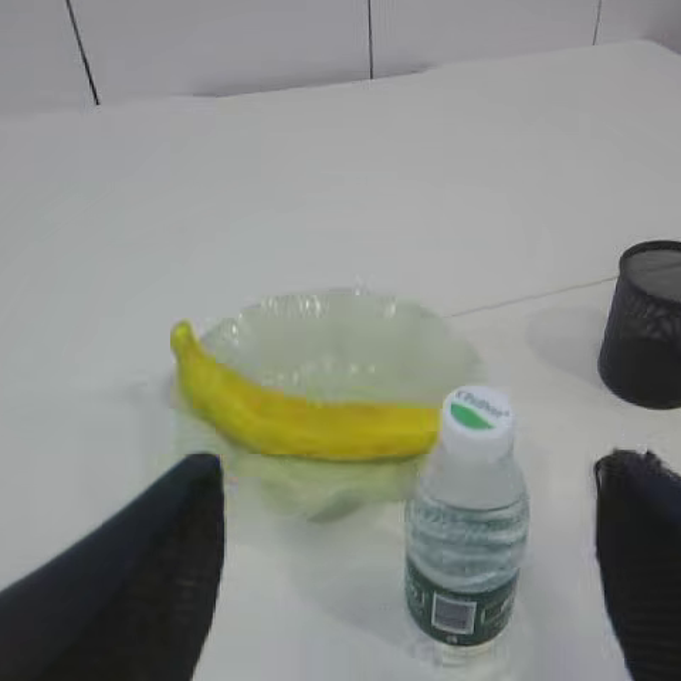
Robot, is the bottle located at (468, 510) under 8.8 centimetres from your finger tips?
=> No.
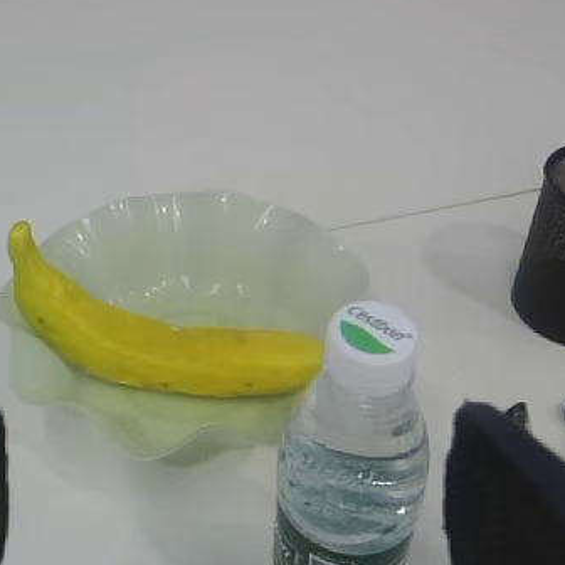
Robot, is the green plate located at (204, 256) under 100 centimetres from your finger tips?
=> Yes.
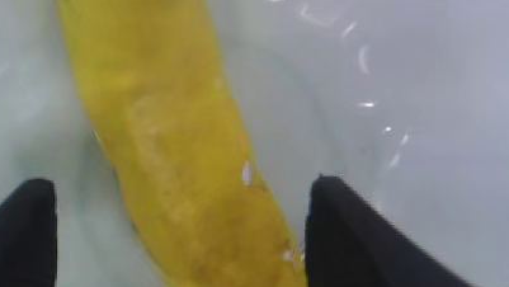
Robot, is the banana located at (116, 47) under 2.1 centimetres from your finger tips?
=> No.
